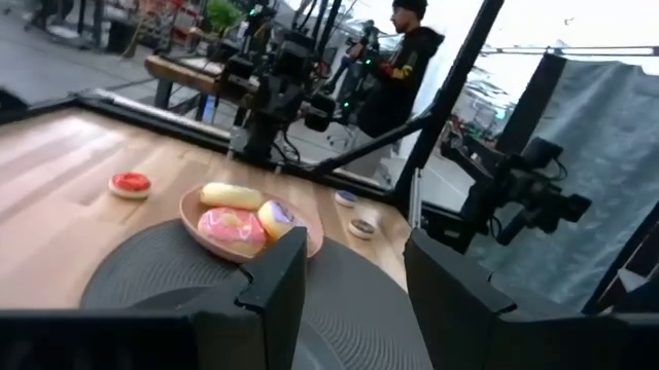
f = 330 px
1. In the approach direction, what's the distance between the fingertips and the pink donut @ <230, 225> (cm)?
Approximately 25.6 cm.
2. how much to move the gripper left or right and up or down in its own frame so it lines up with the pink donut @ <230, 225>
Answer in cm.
13.1 cm left / 11.9 cm down.
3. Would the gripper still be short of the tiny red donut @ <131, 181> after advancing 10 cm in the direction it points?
Yes.
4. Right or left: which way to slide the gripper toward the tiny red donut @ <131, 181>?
Left.
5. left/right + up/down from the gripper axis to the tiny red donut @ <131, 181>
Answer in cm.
27.8 cm left / 8.6 cm down.
